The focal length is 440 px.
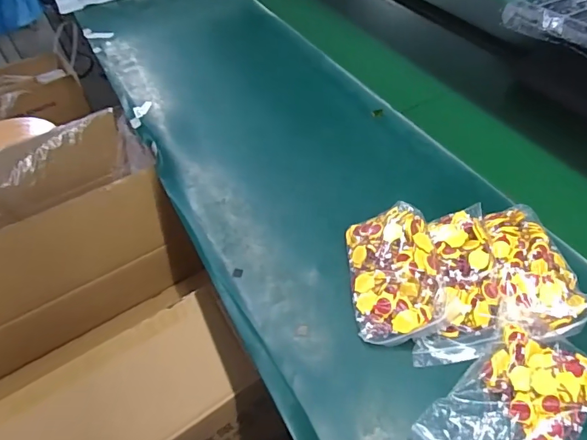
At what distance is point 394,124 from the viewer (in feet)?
2.10

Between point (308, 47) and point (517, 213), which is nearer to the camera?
point (517, 213)

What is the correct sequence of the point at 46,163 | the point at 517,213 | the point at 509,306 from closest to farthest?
the point at 509,306
the point at 517,213
the point at 46,163

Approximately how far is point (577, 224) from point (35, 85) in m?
1.62

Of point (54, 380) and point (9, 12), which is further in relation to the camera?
point (9, 12)

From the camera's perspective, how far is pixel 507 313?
0.42 meters

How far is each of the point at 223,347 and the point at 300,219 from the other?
231mm

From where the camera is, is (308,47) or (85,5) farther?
(85,5)

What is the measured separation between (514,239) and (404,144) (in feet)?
0.71

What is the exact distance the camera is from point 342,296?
48.3cm

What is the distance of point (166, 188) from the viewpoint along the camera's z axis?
24.69 inches

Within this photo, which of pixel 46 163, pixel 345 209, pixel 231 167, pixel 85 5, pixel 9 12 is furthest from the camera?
pixel 9 12

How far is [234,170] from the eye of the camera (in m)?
0.63

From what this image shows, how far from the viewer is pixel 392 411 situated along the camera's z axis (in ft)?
1.34

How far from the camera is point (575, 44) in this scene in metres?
0.69

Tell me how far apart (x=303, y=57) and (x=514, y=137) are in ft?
1.31

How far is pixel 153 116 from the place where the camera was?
734 millimetres

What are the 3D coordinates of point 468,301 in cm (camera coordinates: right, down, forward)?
(17.5, 8.0, 42.4)

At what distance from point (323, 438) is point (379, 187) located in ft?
1.00

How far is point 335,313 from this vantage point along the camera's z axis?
471mm

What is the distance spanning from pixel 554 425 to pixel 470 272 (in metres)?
0.14

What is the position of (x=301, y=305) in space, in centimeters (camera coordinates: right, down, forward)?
(1.2, 9.0, 48.5)

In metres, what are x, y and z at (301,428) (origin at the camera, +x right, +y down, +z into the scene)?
(0.011, 0.182, 0.410)
